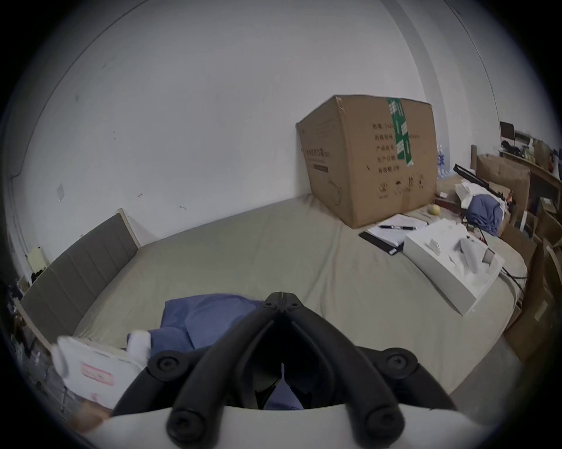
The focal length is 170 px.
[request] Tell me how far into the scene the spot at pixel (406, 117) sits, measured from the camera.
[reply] 438 mm
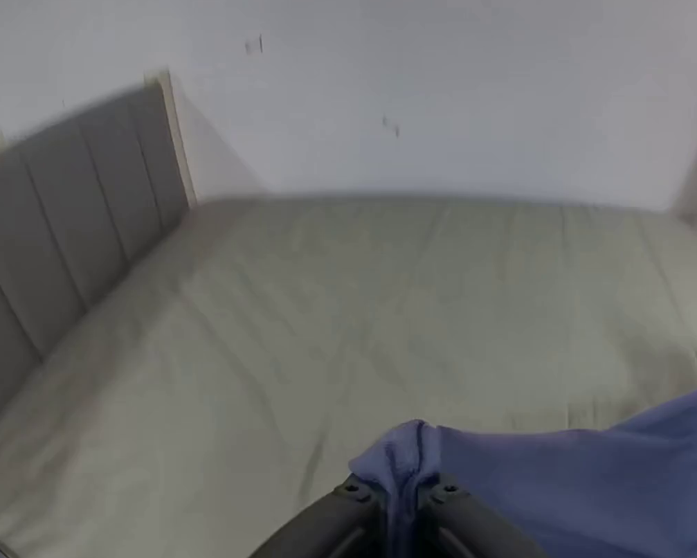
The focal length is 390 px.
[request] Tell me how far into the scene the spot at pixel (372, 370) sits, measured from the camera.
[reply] 498 mm
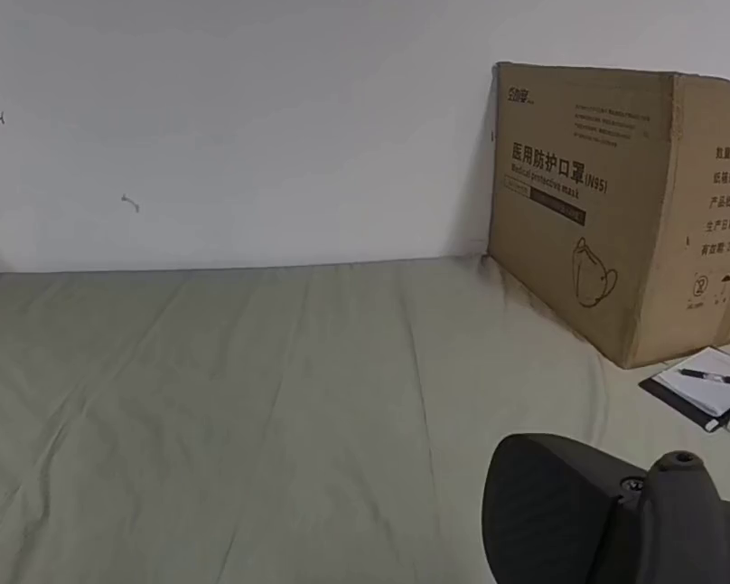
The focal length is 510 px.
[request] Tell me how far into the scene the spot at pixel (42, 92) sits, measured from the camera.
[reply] 952 mm
